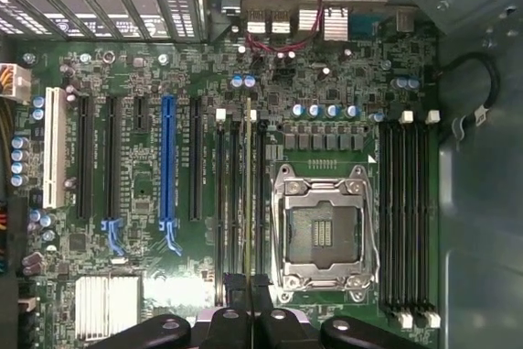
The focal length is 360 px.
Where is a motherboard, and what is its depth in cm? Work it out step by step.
Position in the image: (178, 166)
Edges: (30, 202), (436, 185)
Apparent span = √((436 - 30)² + (202 - 185)²) = 406 px
Real span ≈ 30.6 cm
Distance from the camera = focal length × real span / apparent span = 360 × 30.6 / 406 = 27.1 cm
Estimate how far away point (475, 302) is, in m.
0.239
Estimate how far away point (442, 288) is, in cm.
27.0
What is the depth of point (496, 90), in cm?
22.0
